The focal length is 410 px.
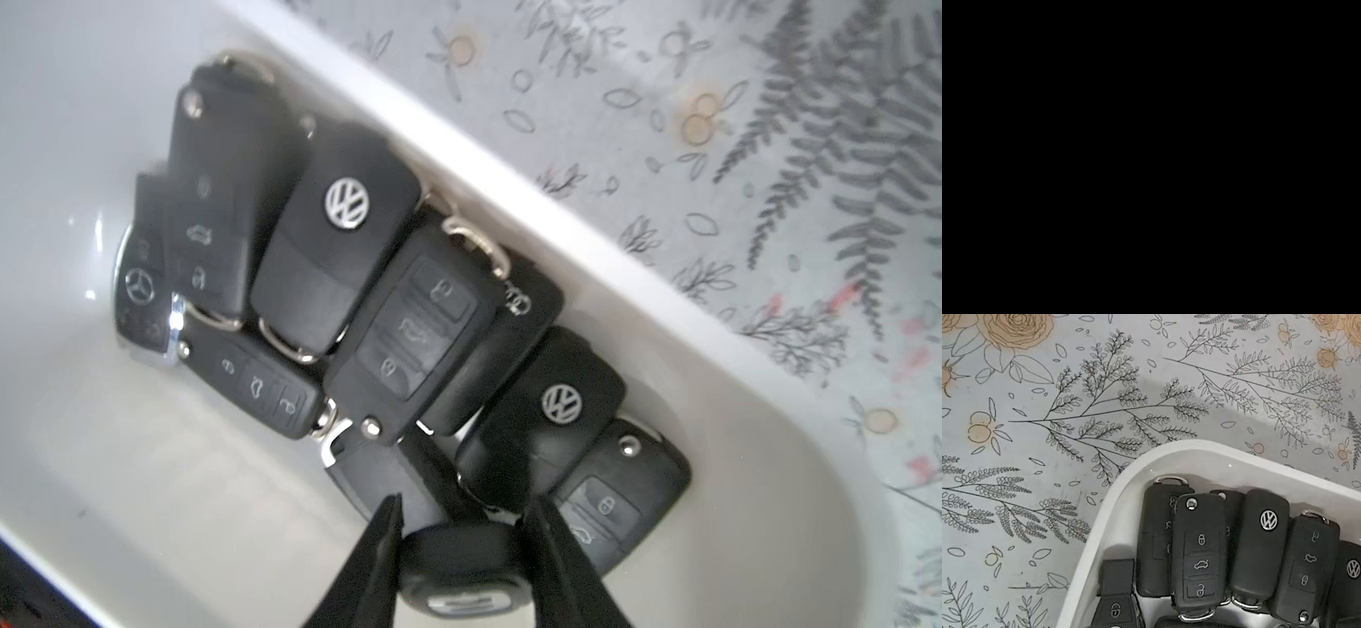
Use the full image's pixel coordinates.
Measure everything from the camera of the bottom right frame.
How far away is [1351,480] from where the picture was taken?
32.5 cm

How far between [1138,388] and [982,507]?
4.31 inches

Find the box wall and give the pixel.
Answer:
[1121,507]

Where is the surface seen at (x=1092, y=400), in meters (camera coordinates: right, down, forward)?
(-0.036, -0.045, 0.303)

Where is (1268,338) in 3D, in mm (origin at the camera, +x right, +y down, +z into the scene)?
(95, -105, 330)

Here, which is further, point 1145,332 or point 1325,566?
point 1145,332

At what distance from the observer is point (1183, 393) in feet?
1.03

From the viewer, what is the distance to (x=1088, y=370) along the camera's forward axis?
1.001 feet

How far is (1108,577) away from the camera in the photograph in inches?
10.90

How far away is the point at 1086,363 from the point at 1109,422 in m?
0.04

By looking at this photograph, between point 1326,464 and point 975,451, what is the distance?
240mm

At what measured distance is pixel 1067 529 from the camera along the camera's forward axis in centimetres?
29.2

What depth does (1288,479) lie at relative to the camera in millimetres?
254

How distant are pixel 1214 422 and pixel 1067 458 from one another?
0.327ft

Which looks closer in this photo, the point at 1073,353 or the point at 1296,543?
the point at 1296,543

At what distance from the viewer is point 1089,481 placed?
0.30m

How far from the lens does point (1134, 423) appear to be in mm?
306
